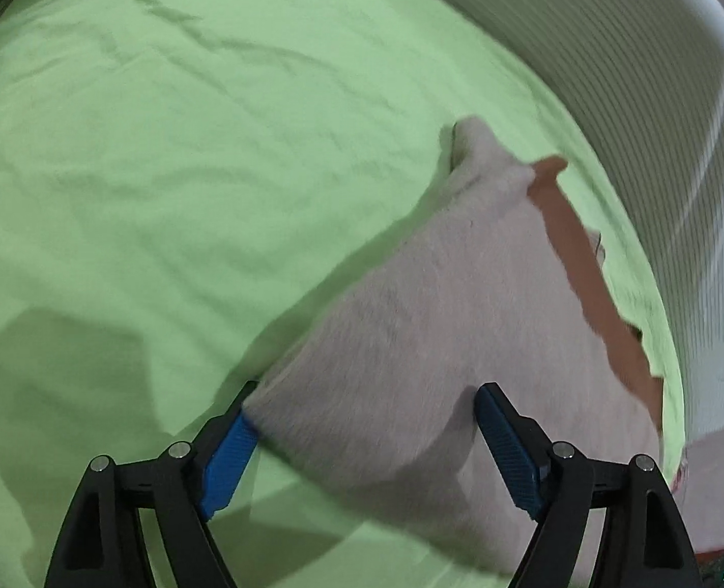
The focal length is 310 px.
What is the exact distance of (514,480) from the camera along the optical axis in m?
0.073

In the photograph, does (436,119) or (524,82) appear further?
(524,82)

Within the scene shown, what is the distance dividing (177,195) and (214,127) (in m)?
0.039

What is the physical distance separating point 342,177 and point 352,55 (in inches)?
4.26

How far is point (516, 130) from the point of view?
239 millimetres

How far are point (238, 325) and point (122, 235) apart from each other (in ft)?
0.181

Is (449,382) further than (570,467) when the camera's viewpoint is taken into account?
Yes

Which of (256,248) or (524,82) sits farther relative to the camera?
(524,82)

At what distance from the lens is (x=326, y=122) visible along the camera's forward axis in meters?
0.144

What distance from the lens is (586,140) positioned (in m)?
0.274

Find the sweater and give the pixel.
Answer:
[456,326]

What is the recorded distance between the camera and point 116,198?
8.7 centimetres

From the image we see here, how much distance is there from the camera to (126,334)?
81 millimetres

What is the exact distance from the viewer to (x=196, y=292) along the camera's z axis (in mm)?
97

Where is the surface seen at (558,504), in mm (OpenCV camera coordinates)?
(43, 46, 47)

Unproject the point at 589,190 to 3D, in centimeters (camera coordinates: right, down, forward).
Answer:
(26.2, -12.2, 28.1)

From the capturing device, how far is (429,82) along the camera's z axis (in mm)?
199

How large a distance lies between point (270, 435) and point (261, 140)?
120 millimetres
